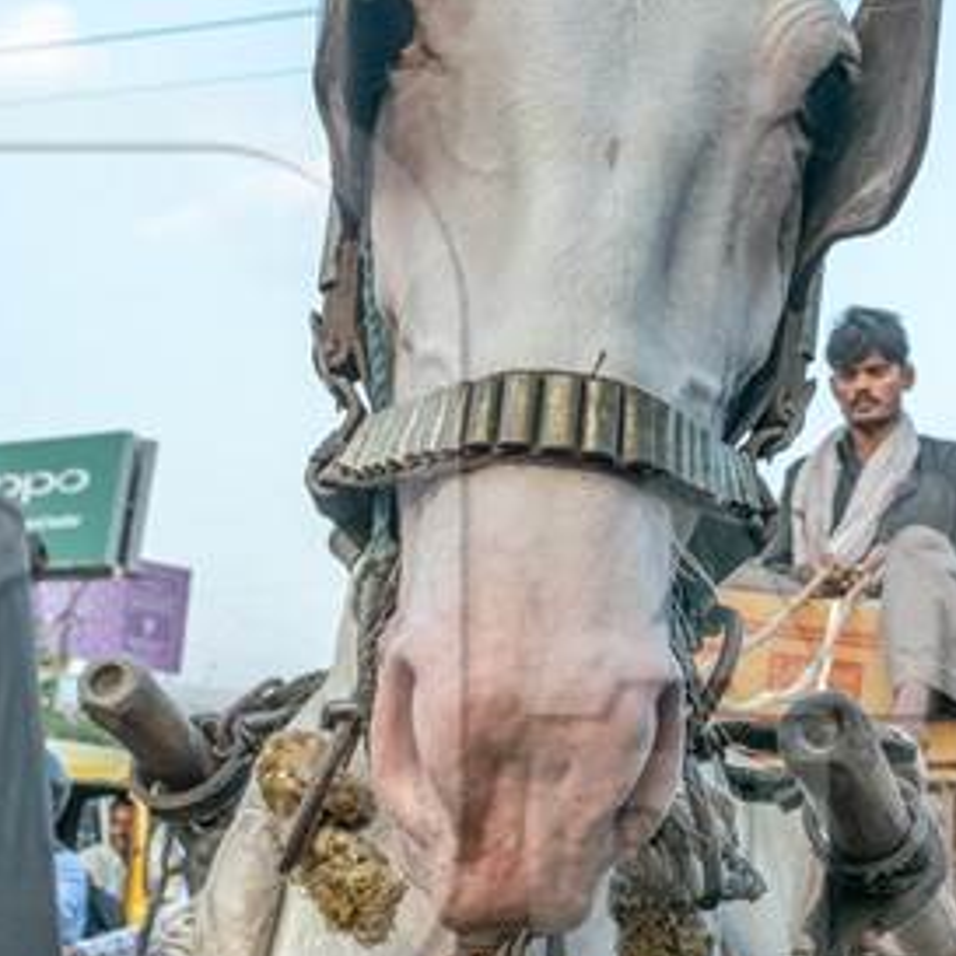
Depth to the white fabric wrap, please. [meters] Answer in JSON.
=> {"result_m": 4.16}
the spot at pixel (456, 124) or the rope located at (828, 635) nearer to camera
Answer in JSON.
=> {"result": "spot at pixel (456, 124)"}
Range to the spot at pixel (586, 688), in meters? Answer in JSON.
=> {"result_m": 1.79}
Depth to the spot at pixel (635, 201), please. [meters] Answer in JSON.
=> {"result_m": 1.95}
